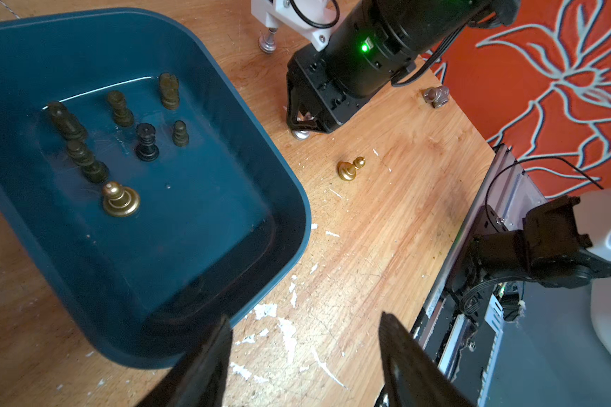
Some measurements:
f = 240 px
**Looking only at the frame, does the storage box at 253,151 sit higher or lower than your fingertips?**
The storage box at 253,151 is higher in the frame.

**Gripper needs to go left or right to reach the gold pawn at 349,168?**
Easy: right.

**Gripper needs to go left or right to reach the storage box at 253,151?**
Easy: left.

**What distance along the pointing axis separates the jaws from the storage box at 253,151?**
6.3 in ahead.

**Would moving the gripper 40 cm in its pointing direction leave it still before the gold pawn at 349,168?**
no

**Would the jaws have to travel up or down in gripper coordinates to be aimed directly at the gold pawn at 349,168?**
Shift down.

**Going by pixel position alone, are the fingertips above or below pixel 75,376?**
In the shot, the fingertips are above pixel 75,376.

